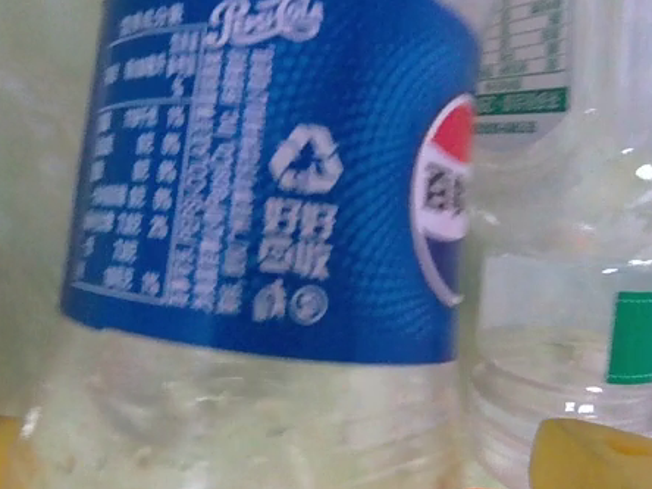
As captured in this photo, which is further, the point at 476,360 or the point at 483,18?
the point at 476,360

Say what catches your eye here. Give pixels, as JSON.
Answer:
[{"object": "blue Pepsi label", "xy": [272, 159]}]

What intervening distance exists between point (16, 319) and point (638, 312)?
0.115 metres

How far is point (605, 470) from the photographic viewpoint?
3.08 inches

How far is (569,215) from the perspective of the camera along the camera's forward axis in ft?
0.367

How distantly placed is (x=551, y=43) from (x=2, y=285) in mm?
105

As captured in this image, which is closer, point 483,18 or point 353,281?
point 353,281

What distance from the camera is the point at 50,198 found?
0.097m

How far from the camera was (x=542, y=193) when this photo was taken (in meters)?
0.112

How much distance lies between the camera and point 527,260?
0.394 feet

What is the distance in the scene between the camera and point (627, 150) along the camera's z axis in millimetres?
107

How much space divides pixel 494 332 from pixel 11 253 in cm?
10.0

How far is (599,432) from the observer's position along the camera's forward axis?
8.8cm

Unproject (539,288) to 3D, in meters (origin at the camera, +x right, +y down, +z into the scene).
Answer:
(0.042, 0.009, 0.119)

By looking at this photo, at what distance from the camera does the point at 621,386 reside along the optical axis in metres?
0.118

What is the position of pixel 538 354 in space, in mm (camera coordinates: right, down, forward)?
(43, 22, 121)

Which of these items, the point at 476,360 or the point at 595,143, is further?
the point at 476,360
